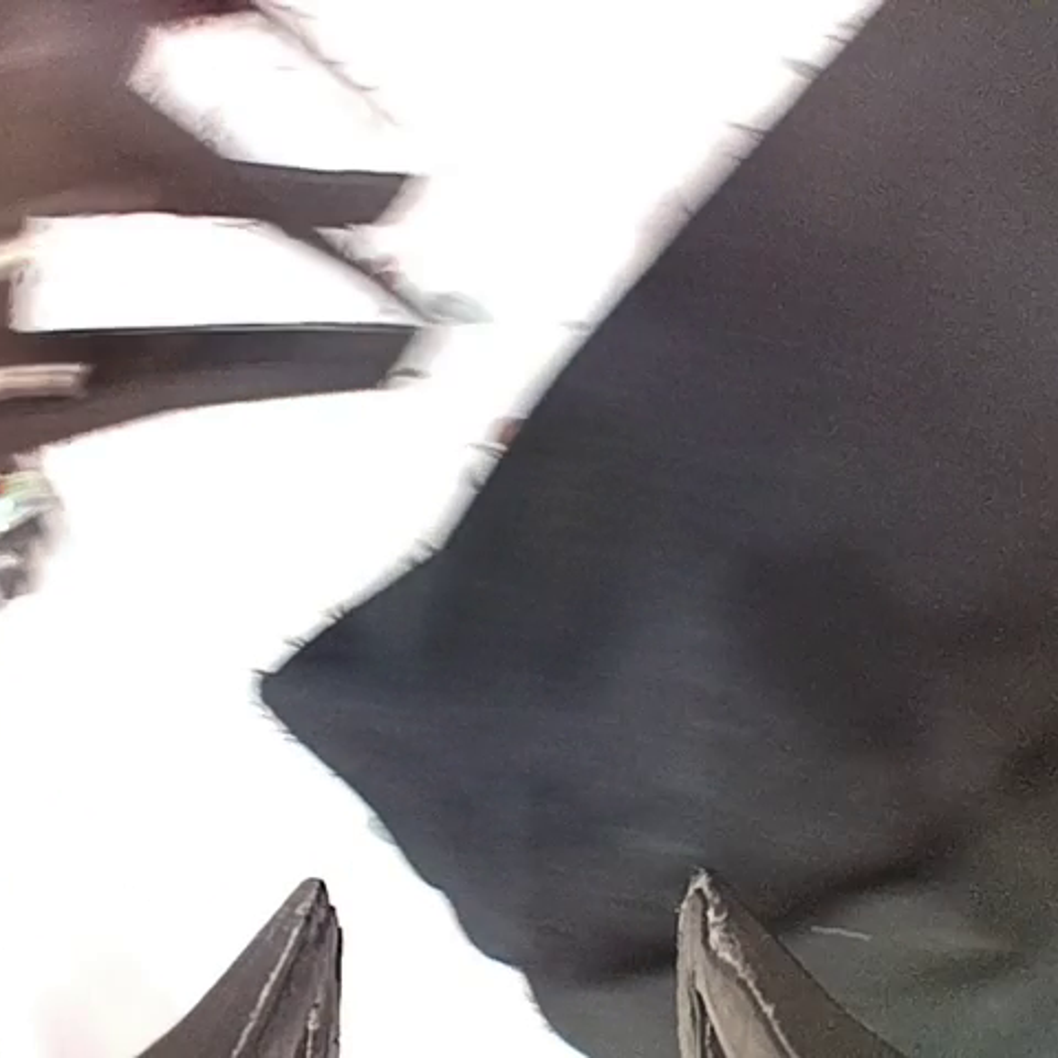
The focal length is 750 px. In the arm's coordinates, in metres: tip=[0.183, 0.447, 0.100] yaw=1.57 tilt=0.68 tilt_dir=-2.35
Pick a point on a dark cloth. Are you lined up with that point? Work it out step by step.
Dark cloth: at (825, 554)
Spot straight below the gripper: (691, 749)
Gap right in the image: about 0.031 m
Gap up in the image: about 0.045 m
Image right, in the arm's axes = (cos(yaw), sin(yaw)) = (cos(1.57), sin(1.57)) = (0.001, 1.000)
Image up, in the arm's axes = (-sin(yaw), cos(yaw)) = (-1.000, 0.001)
Move = gap right * image right + gap up * image up = 0.031 * (0.001, 1.000) + 0.045 * (-1.000, 0.001) = (-0.045, 0.031) m
Goal = tip + move = (0.183, 0.447) + (-0.045, 0.031) = (0.138, 0.478) m
Distance to move = sqrt((-0.045)^2 + 0.031^2) = 0.055 m
Lined up (within 0.02 m)? 0.055 >= 0.02, so no
